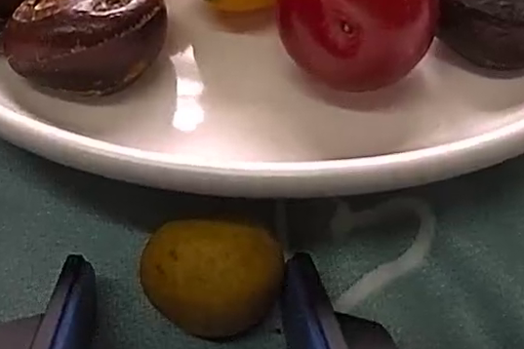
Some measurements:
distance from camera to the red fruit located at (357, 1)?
124 millimetres

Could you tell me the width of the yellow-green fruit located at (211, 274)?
28 millimetres

